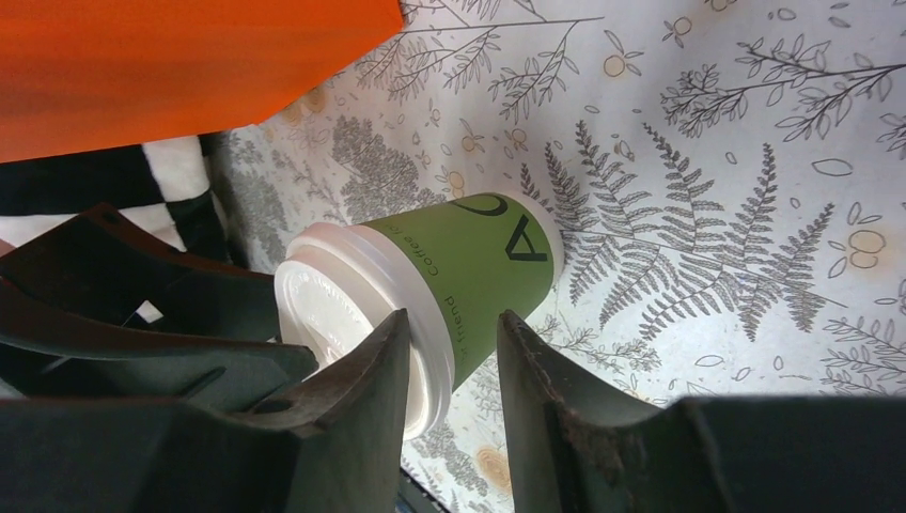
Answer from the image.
fingertip plane to the orange bag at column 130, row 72: 11.1 cm
the orange bag horizontal side vs hand: left
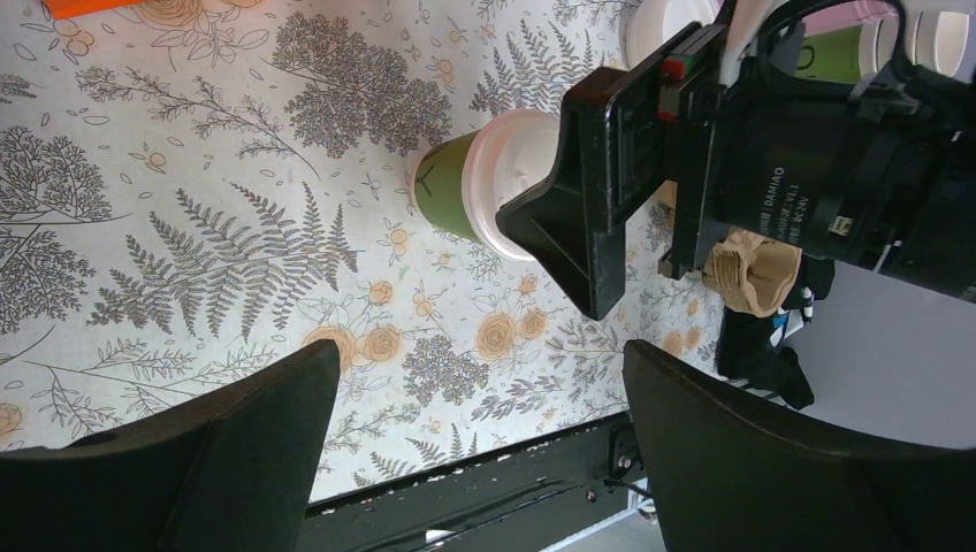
fingertip plane to the white plastic lid at column 510, row 160: 14.4 cm
the white plastic lid at column 510, row 160 horizontal side vs hand: right
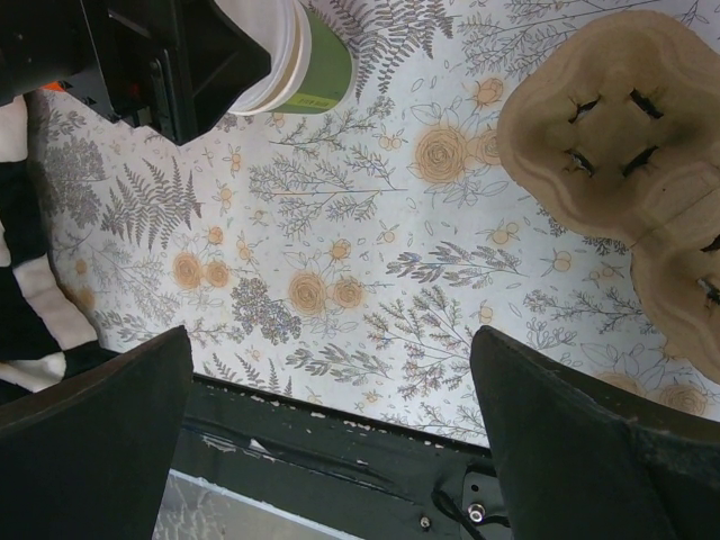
fingertip plane to the white plastic lid at column 260, row 21: 22.5 cm
the white plastic lid at column 260, row 21 horizontal side vs hand: left
